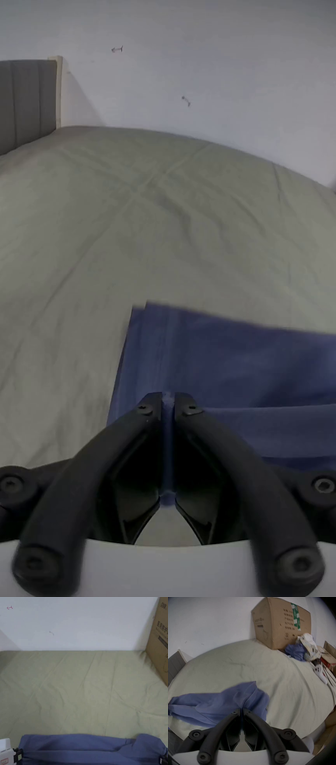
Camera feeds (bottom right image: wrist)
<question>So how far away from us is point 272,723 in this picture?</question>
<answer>15.3 cm</answer>
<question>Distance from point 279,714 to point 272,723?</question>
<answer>3.5 cm</answer>
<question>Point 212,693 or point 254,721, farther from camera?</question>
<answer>point 212,693</answer>
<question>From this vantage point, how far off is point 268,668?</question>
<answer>31.9 cm</answer>
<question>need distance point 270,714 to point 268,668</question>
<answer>22.1 cm</answer>
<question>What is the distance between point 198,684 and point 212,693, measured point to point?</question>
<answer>16.0 cm</answer>
